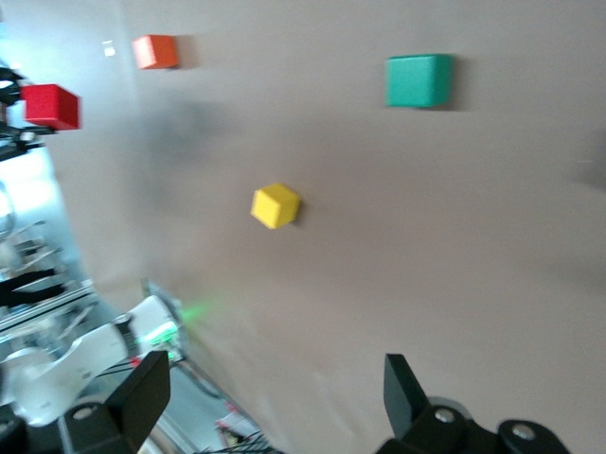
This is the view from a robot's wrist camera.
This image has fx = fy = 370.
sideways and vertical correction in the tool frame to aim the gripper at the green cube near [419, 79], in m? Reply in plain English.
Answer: To center the green cube near [419, 79] on the tool axis, the gripper moves 0.127 m to the right and 0.183 m up.
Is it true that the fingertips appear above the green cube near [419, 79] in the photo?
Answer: No.
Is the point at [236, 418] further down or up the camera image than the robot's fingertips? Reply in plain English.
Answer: The point at [236, 418] is further down in the camera image.
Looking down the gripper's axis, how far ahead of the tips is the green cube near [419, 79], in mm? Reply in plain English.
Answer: Along the gripper's pointing direction, the green cube near [419, 79] lies ahead of the fingertips by 221 mm.
